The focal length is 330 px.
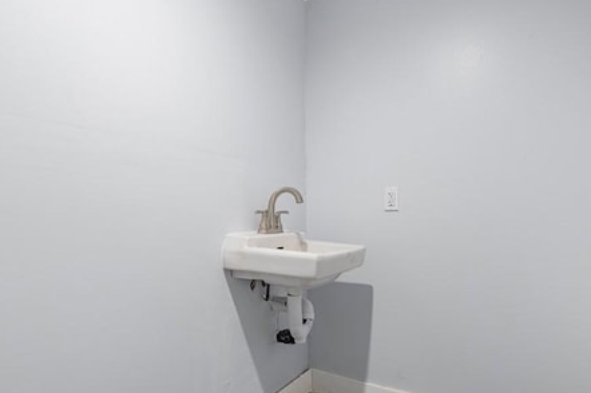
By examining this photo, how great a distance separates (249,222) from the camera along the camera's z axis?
4.84 feet

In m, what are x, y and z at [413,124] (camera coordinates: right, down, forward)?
(0.56, -0.33, 1.53)

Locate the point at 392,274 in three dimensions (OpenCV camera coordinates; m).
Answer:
(0.47, 0.38, 1.56)

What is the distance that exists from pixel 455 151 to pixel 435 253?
461mm

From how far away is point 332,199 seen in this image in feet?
5.73

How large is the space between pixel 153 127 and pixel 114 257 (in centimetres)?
43

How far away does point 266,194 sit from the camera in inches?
61.7

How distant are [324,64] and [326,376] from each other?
1675 millimetres

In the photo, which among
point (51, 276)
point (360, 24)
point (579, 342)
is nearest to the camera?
point (51, 276)

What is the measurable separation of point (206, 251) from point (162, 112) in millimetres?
519

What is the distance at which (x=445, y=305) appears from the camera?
55.8 inches

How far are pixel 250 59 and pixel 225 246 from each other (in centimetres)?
84

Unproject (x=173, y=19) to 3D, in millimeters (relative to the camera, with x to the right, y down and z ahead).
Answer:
(-421, -613, 1208)

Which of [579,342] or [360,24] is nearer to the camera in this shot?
[579,342]

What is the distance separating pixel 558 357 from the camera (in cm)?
118

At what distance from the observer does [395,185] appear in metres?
1.57

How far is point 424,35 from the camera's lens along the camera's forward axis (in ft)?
5.03

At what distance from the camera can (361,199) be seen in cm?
165

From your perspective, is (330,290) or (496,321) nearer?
(496,321)

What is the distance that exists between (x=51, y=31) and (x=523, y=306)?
179 centimetres

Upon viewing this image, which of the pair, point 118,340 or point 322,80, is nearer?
point 118,340

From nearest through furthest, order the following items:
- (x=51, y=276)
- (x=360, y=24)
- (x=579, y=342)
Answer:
(x=51, y=276) < (x=579, y=342) < (x=360, y=24)

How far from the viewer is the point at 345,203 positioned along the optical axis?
1.70m
